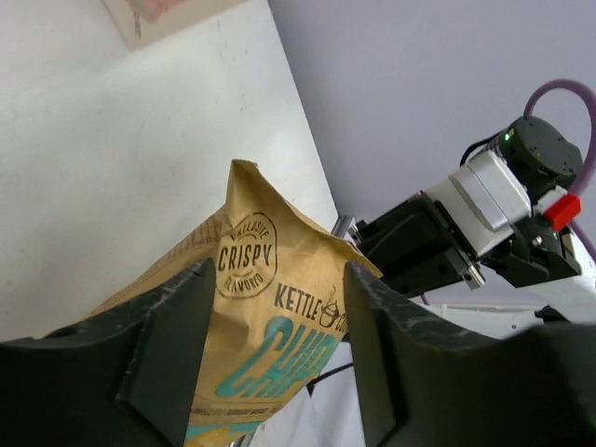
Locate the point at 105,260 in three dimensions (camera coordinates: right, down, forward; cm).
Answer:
(-15.8, 2.8, 31.0)

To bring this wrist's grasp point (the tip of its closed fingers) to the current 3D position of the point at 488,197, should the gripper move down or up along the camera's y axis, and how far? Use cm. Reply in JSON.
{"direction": "up", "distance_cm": 3.4}

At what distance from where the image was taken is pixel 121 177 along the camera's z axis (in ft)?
1.084

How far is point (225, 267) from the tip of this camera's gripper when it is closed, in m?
0.034

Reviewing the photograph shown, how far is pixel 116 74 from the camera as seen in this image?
0.333 metres

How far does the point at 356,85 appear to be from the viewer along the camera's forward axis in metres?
0.672

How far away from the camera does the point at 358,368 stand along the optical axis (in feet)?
0.370

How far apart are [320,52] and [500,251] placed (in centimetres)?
49.4

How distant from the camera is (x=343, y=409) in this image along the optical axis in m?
0.730

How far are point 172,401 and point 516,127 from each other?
0.287 metres

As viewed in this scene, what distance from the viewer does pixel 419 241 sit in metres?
0.260

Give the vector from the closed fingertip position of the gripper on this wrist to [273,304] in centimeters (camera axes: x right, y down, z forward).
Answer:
(-0.3, 2.2, 3.4)

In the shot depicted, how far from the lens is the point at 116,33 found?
0.337m

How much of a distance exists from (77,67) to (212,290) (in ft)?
0.866

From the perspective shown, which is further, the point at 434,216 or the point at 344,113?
the point at 344,113

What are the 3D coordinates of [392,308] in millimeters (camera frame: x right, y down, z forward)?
(26, 21, 92)

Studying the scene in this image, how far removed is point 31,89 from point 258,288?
23.8cm

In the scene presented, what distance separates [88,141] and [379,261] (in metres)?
0.257

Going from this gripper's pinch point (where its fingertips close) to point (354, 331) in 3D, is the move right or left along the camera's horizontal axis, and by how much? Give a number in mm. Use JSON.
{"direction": "right", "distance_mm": 26}

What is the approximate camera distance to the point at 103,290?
0.306 metres

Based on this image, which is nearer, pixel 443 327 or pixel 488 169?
pixel 443 327

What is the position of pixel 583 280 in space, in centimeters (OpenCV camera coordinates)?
(28.5, 5.2, 35.2)

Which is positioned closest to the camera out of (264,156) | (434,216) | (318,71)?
(434,216)

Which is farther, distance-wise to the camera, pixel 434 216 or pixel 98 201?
pixel 98 201

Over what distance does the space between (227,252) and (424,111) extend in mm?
603

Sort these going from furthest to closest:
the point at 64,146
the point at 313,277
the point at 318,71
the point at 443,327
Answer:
the point at 318,71
the point at 64,146
the point at 313,277
the point at 443,327

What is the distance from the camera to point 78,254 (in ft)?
0.951
